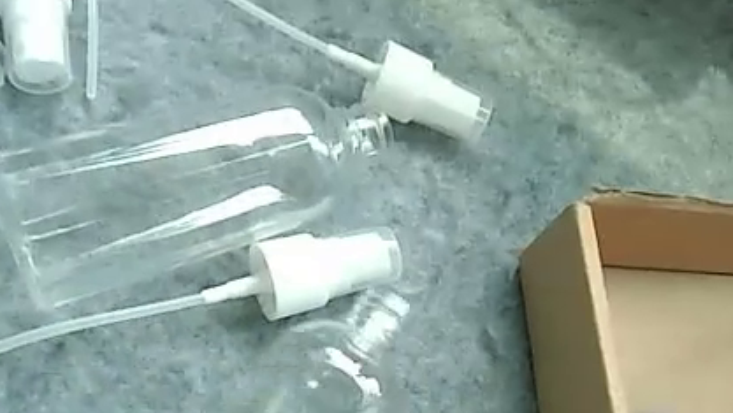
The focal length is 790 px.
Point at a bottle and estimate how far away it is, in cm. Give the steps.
Position in the image: (106, 208)
Opposite edges: (9, 241), (389, 126)
Apparent size = sqrt((389 - 9)^2 + (241 - 126)^2) = 397 px
Physical size ≈ 11.5 cm
Distance from the camera = focal length * physical size / apparent size = 790 * 11.5 / 397 = 22.9 cm
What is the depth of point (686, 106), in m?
0.313
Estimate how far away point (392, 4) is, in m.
0.291
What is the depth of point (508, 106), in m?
0.289
